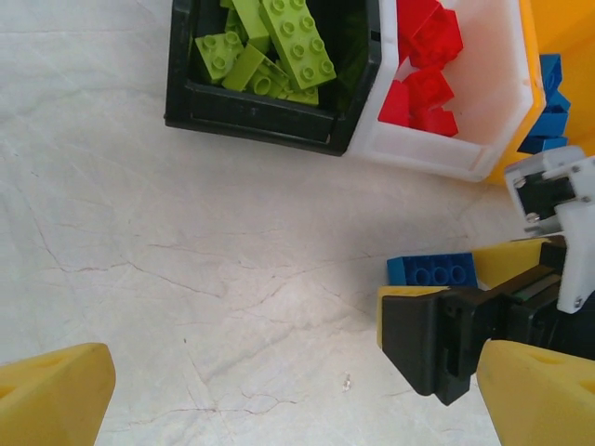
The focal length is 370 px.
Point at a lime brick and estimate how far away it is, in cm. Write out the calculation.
Pixel: (255, 74)
Endpoints: (235, 64), (278, 94)
Size in the image = √((278 − 235)² + (94 − 64)²) = 52 px
Real size ≈ 3.5 cm
Distance from the camera = focal length × real size ÷ size in the image = 370 × 3.5 ÷ 52 = 24.9 cm
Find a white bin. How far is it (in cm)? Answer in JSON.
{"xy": [488, 78], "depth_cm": 28.1}
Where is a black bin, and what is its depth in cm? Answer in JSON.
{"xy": [348, 23], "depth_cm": 24.8}
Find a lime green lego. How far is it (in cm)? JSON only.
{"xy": [288, 20], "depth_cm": 24.3}
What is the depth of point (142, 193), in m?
0.233
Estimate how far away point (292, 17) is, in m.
0.249
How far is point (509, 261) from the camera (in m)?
0.263
